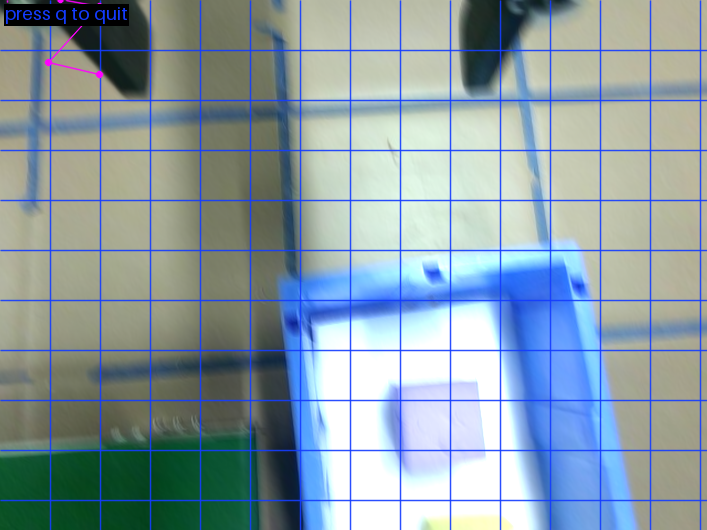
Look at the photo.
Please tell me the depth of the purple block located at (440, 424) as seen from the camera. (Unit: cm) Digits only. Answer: 37.5
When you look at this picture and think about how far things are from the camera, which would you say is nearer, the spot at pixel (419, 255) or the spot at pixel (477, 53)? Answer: spot at pixel (477, 53)
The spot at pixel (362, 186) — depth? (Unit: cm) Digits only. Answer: 50.1
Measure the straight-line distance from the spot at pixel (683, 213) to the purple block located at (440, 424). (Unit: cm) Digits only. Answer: 34.2
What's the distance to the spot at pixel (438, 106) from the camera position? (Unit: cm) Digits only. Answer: 52.2
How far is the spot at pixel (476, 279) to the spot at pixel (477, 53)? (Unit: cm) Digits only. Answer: 27.4
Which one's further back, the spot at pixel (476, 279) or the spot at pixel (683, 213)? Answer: spot at pixel (683, 213)
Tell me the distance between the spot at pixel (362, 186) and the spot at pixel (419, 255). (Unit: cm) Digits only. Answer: 8.8
